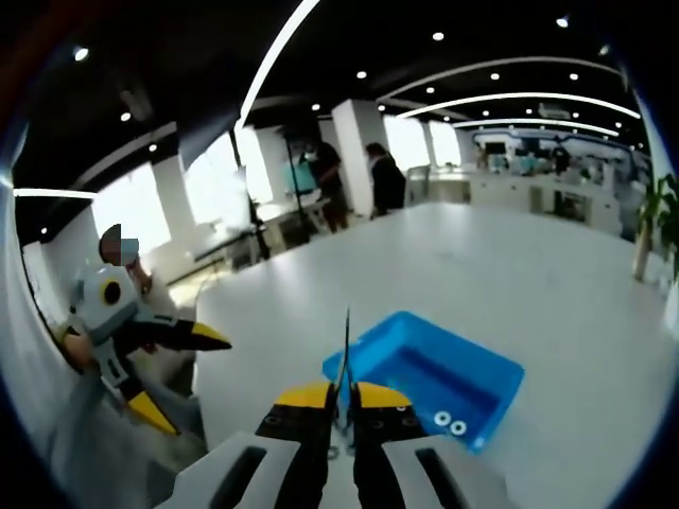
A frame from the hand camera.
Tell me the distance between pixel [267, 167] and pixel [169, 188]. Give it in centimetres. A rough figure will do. Roughly 192 centimetres.
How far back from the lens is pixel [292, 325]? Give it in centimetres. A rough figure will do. Around 39 centimetres.
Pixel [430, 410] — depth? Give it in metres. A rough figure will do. The depth is 0.19 metres.
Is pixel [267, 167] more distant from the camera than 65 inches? Yes.
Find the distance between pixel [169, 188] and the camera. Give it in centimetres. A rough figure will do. Around 288 centimetres.
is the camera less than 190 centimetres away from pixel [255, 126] No.
